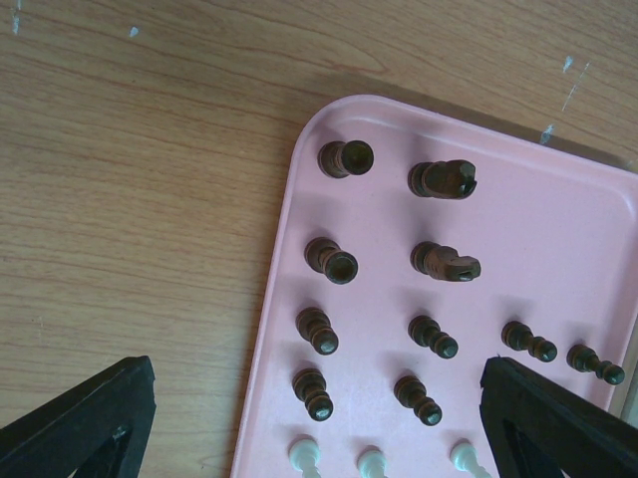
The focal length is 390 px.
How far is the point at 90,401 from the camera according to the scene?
0.231 feet

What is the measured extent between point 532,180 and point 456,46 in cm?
8.2

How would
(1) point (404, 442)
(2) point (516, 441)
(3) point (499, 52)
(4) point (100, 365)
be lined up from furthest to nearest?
(1) point (404, 442)
(3) point (499, 52)
(4) point (100, 365)
(2) point (516, 441)

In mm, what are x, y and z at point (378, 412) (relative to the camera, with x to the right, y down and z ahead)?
(34, 92, 208)

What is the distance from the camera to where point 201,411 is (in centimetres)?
18.6

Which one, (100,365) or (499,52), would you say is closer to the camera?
(100,365)

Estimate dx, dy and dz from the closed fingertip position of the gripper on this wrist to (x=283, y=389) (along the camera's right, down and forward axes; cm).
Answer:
(-1.6, 3.9, 9.6)

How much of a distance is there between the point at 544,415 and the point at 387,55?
0.163 metres

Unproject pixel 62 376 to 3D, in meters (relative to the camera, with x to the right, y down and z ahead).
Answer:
(-0.110, 0.059, 0.167)

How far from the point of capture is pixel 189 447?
18.7 cm

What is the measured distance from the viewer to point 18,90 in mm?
147

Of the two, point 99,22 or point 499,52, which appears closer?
point 99,22

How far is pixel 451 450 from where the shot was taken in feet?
0.737

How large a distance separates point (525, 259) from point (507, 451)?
0.158 m

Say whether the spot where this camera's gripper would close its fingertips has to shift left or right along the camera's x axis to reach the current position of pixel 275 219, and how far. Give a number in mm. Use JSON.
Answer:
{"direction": "left", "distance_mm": 19}

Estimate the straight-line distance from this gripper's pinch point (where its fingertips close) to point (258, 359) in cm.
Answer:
8.4

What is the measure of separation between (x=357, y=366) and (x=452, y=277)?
0.070 metres

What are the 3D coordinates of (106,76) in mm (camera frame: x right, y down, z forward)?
(-83, -66, 153)

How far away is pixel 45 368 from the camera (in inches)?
6.50

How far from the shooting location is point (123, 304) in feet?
0.555

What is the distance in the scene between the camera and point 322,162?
0.173 m

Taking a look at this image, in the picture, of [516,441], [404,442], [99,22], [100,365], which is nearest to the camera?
[516,441]

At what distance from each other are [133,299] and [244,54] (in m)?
0.116

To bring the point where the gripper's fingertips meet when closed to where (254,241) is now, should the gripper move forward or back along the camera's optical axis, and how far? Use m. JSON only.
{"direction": "forward", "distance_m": 0.084}

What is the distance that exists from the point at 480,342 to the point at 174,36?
21.4cm

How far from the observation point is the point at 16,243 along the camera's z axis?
0.155 metres
